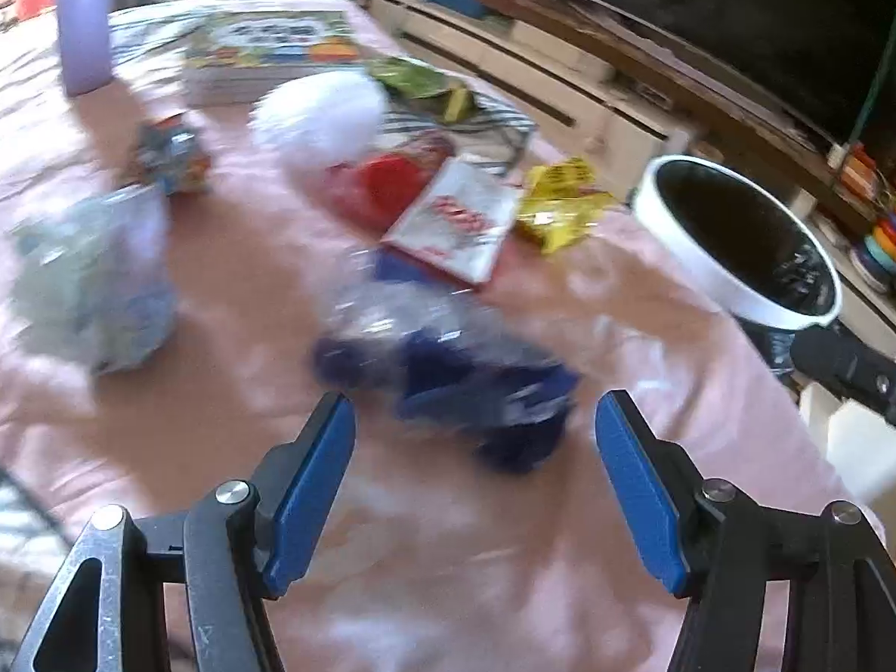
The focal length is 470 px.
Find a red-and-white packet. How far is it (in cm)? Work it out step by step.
Pixel: (454, 224)
Opposite edges: (417, 196), (503, 241)
Apparent size = √((503 − 417)² + (241 − 196)²) = 97 px
Physical size ≈ 5.2 cm
Depth = focal length × physical size / apparent size = 470 × 5.2 / 97 = 25.2 cm
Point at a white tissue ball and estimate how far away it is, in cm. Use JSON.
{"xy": [322, 118], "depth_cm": 27.5}
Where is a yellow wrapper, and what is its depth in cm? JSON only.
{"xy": [560, 205], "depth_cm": 27.6}
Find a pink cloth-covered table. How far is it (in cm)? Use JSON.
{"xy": [469, 556], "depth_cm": 16.2}
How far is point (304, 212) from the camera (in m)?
0.27
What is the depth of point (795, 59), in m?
0.91
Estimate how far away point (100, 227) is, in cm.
14.1
